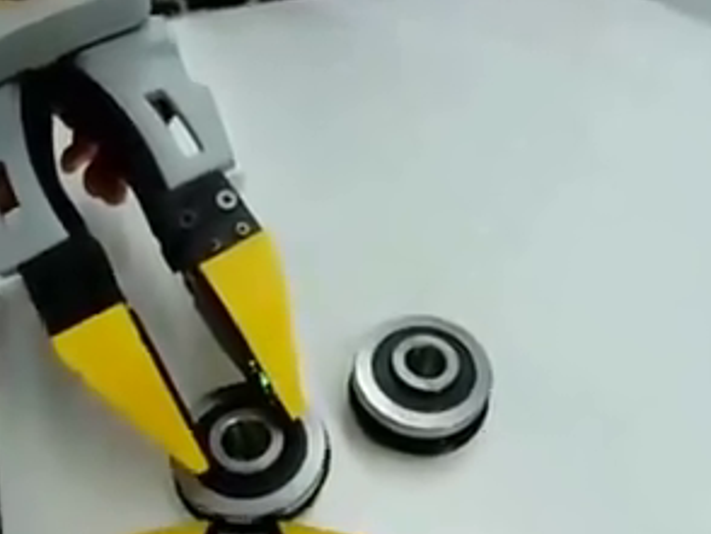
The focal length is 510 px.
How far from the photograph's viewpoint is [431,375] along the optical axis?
0.493ft

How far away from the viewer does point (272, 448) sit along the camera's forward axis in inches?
4.87

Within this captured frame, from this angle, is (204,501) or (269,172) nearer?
(204,501)

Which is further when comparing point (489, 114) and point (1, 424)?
point (489, 114)

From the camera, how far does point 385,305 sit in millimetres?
192

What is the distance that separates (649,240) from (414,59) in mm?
245

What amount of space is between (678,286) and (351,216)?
162mm

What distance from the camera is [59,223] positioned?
0.367ft

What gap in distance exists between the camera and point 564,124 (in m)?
0.321

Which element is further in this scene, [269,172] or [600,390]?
[269,172]

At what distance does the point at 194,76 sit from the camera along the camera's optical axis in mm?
363

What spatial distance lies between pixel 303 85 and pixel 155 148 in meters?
0.240

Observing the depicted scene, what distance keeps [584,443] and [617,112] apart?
29.6cm

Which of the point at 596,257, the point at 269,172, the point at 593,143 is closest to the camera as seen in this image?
the point at 596,257

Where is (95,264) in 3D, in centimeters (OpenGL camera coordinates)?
(-6.2, 0.1, -11.3)

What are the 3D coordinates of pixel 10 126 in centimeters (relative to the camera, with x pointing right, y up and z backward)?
(-8.9, 3.9, -11.0)

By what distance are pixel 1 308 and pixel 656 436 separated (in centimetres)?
26.2

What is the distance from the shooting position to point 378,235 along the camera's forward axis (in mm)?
222

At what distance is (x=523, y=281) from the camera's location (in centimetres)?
20.6

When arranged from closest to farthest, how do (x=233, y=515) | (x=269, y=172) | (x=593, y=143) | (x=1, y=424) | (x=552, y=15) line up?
(x=233, y=515), (x=1, y=424), (x=269, y=172), (x=593, y=143), (x=552, y=15)

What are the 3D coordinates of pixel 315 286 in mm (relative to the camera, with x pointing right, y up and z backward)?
(-15, -8, -197)

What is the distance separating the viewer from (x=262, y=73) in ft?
1.195

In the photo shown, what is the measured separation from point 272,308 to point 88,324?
46 millimetres
